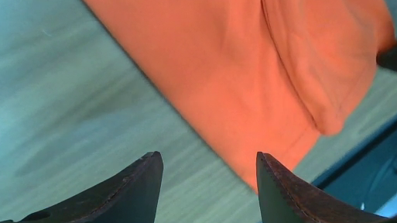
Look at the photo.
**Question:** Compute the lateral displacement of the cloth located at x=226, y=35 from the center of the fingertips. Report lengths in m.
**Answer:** right: 0.010

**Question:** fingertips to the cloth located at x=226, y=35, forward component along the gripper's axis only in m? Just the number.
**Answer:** 0.081

